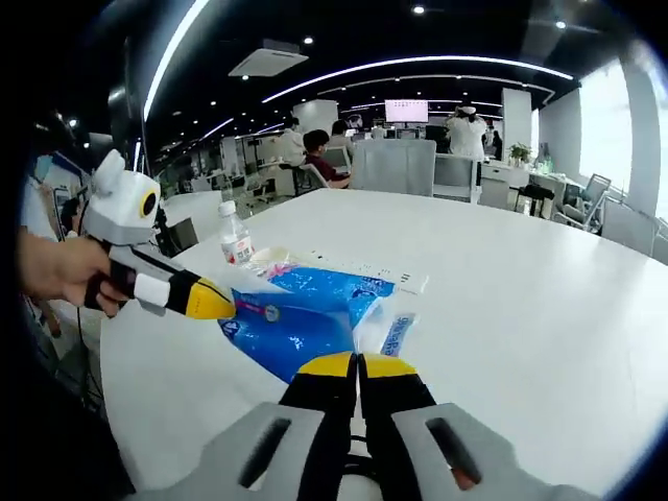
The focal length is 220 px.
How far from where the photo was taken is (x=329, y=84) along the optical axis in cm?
408.8

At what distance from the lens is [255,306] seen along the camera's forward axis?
7.00 inches

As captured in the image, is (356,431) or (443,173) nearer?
(356,431)

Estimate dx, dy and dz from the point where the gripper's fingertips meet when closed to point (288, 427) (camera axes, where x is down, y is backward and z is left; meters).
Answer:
(0.000, 0.075, 0.031)

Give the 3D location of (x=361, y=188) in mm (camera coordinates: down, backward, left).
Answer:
(-384, -1239, -58)

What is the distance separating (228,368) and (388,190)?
1106mm

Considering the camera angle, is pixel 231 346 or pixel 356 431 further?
pixel 231 346

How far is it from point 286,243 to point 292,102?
18.570 feet

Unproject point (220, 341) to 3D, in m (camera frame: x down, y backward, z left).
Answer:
(0.142, -0.294, 0.213)

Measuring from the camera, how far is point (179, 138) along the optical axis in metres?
3.74

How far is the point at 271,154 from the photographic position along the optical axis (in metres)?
4.77

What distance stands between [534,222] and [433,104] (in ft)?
17.43

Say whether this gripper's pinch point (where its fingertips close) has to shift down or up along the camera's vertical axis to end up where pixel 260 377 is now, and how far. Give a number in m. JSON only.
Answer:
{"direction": "down", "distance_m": 0.107}

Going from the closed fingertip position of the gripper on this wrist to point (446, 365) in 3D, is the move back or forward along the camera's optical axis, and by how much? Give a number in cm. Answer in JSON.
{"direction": "forward", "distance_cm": 11.1}

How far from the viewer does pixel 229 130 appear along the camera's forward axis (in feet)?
14.50

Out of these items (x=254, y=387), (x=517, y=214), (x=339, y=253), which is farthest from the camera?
(x=517, y=214)

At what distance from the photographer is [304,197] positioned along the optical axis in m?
1.03

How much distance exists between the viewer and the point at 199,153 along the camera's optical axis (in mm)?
4240

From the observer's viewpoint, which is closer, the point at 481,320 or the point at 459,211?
the point at 481,320

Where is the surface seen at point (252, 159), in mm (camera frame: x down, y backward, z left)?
(-2399, -4772, 2498)

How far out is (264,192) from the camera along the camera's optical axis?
4.37 metres

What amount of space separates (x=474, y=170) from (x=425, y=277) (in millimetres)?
1707

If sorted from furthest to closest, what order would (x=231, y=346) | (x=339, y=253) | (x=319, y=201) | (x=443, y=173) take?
(x=443, y=173), (x=319, y=201), (x=339, y=253), (x=231, y=346)

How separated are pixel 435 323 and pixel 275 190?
183.40 inches

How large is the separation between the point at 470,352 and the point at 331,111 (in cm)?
566.2

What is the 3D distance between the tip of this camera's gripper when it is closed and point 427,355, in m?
0.18

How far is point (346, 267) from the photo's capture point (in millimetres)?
463
